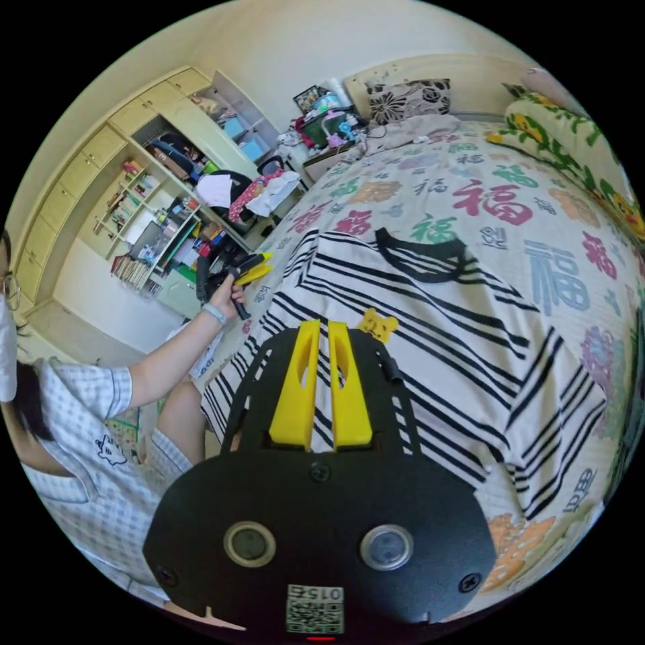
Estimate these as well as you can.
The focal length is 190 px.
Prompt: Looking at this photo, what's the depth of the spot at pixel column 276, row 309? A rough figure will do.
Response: 482 mm

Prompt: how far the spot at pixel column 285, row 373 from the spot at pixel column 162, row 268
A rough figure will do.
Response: 2431 mm

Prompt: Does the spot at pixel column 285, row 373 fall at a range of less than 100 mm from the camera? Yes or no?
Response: yes

